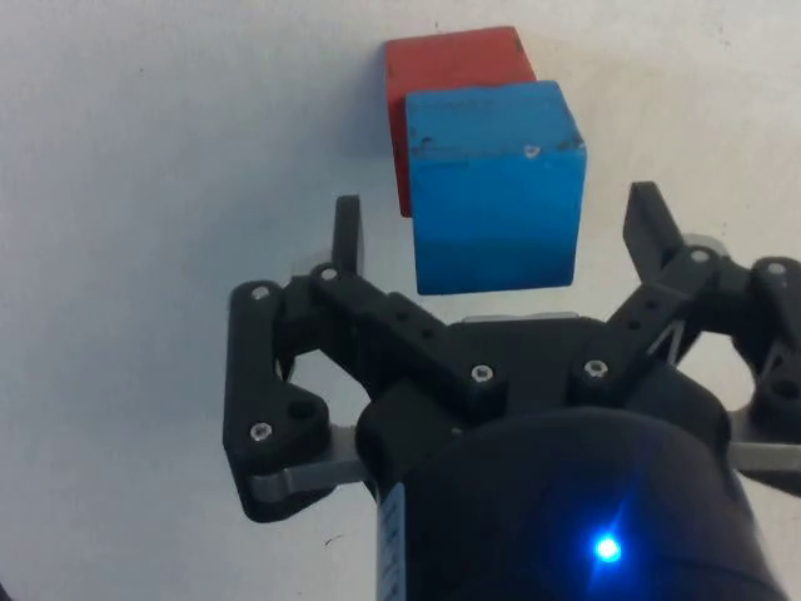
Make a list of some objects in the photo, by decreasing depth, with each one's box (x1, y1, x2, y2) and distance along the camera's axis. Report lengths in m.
1. red cube: [385, 26, 536, 217], 0.270 m
2. blue cube: [406, 81, 586, 294], 0.218 m

